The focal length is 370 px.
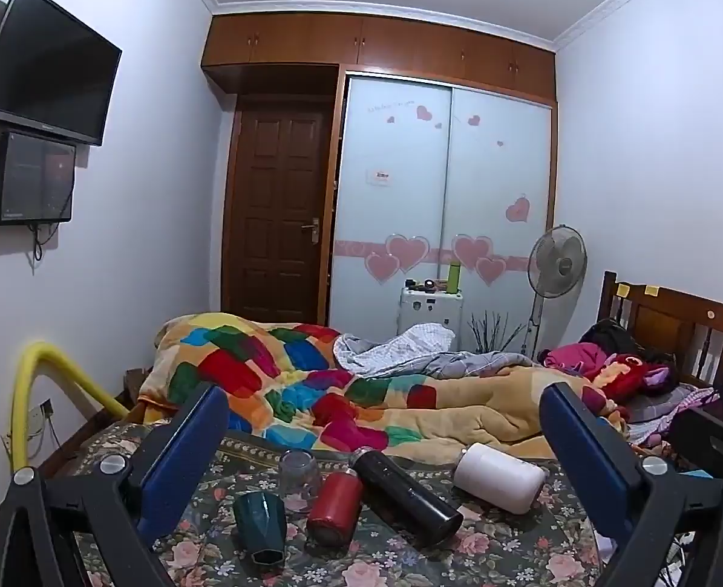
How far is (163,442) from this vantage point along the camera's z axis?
0.082 meters

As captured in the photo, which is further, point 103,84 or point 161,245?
point 161,245

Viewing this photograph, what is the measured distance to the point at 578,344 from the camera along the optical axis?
1.523 metres

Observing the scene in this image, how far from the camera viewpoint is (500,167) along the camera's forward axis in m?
2.291

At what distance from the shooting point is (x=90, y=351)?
1358 millimetres

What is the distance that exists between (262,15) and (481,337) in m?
2.762

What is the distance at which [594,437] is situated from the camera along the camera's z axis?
0.250ft

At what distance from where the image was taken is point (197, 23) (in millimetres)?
1816

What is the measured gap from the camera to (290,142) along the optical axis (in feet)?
9.217

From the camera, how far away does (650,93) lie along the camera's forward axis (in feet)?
3.971

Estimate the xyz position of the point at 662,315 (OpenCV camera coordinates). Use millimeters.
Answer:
(1272, 109, 1203)

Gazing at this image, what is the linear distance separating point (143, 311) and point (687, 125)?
2902 mm

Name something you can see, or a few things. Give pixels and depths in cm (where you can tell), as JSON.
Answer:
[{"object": "red flask", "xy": [334, 508], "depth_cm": 43.9}, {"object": "colourful quilt", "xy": [323, 387], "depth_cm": 106.3}, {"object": "black flask", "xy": [405, 496], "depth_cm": 46.8}, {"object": "dark green faceted cup", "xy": [261, 532], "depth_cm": 38.4}, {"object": "wooden headboard", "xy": [717, 326]}, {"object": "yellow padded rail", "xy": [22, 395]}]

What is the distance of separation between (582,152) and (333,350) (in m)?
1.935

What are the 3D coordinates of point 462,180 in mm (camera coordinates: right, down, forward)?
(660, -743, 2310)

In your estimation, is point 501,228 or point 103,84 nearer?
point 103,84

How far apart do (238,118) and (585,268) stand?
9.337ft
